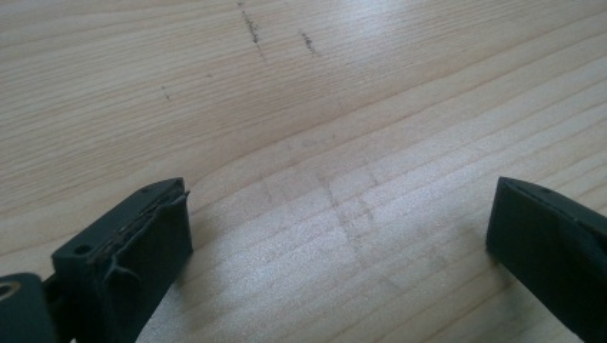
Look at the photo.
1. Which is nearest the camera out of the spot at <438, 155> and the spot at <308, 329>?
The spot at <308, 329>.
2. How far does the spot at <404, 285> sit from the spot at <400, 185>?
About 1.3in.
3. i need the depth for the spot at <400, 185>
About 4.2in.
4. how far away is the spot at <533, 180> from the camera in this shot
About 4.2in.
